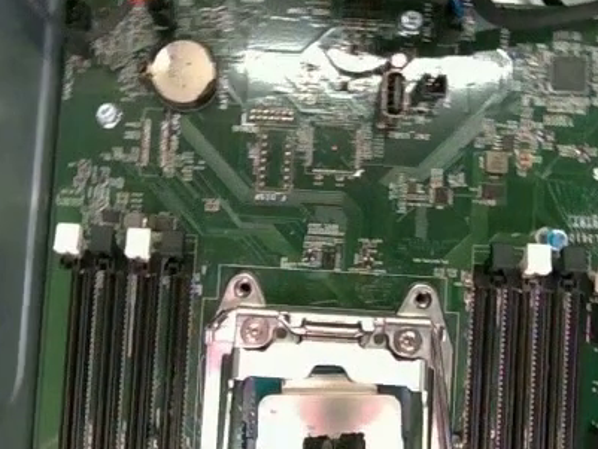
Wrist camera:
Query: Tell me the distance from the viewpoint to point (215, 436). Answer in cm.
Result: 18.3 cm
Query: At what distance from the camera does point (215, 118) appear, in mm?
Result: 189 mm
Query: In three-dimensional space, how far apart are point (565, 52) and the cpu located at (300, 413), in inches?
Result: 5.6 in
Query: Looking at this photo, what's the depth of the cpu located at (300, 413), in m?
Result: 0.176 m
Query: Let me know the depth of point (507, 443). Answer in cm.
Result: 18.2 cm
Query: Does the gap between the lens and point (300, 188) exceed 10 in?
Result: no
